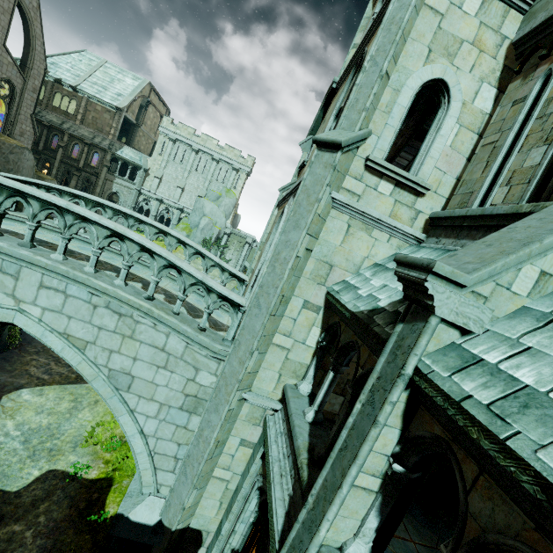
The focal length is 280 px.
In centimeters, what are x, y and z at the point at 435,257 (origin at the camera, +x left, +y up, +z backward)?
(-277, 34, -490)

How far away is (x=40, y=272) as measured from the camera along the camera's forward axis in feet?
19.3

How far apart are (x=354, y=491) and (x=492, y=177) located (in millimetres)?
5346

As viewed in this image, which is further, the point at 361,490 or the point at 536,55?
the point at 536,55

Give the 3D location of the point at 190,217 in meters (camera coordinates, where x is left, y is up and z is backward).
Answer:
(12.74, 8.72, -41.68)

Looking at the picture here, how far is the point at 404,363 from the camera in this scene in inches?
110

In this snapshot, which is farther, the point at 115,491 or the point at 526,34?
the point at 115,491

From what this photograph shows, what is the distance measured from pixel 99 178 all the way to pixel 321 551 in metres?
44.2

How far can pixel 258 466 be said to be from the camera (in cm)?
632

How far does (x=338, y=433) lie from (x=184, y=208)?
42197 mm

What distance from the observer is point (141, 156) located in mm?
40309

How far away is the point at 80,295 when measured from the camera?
602 cm

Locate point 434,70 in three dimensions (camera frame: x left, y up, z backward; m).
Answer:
(-3.11, 4.04, -5.55)

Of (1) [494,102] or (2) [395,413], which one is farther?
(1) [494,102]

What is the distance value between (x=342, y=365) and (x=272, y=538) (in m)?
2.70

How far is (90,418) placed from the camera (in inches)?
412

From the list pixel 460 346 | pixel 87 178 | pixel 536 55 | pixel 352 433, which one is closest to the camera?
pixel 460 346

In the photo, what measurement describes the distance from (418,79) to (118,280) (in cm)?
745

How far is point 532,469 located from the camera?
5.41 feet

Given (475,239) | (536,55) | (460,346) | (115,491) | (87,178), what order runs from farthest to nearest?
(87,178) → (115,491) → (536,55) → (475,239) → (460,346)

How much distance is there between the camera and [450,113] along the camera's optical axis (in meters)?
5.71

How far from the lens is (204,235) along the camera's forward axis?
4042cm

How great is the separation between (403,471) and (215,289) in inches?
183
